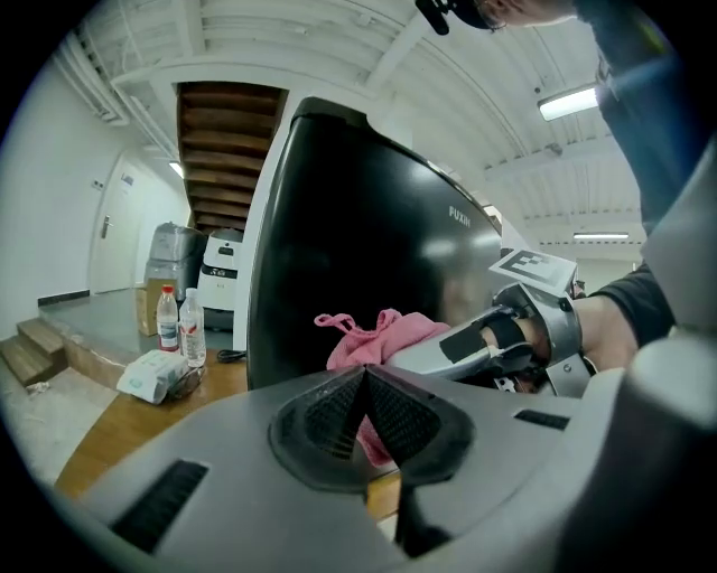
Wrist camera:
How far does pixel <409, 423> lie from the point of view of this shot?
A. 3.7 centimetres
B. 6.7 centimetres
B
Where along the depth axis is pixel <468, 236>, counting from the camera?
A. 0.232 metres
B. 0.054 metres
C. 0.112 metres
A
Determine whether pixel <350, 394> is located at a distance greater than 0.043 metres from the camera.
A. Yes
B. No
A
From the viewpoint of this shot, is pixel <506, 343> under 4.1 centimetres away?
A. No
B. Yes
A
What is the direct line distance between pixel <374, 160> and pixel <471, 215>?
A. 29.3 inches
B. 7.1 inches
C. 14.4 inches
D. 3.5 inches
B
